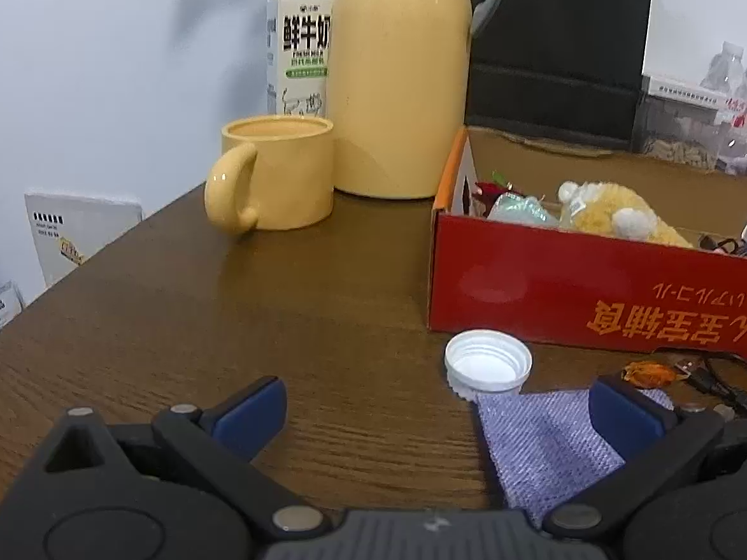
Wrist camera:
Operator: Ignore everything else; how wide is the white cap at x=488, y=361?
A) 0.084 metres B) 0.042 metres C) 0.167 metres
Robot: B) 0.042 metres
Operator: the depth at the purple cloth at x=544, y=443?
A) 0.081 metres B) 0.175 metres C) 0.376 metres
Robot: B) 0.175 metres
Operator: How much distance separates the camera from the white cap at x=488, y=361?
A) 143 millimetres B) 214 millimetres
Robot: B) 214 millimetres
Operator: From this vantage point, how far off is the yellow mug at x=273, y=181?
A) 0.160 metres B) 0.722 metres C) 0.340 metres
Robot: C) 0.340 metres
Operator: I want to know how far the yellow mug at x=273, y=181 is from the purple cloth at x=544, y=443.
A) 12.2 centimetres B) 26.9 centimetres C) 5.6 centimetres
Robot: B) 26.9 centimetres
